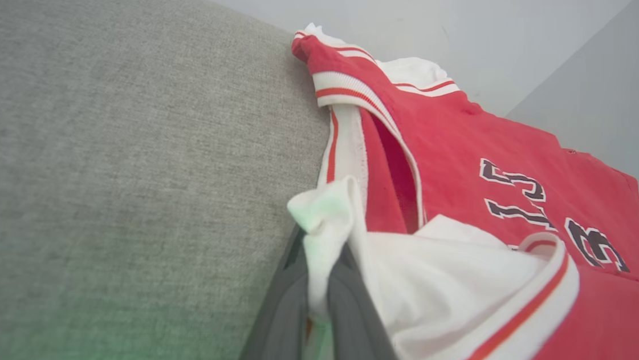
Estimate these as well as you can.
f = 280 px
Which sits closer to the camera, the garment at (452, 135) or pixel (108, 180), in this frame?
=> Pixel (108, 180).
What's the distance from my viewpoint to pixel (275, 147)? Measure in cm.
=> About 13.0 cm.
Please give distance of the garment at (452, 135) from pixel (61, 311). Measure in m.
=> About 0.226 m.
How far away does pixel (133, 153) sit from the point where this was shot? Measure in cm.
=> About 10.2 cm.
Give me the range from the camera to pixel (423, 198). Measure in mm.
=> About 142 mm.
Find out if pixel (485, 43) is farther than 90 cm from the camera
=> Nope.
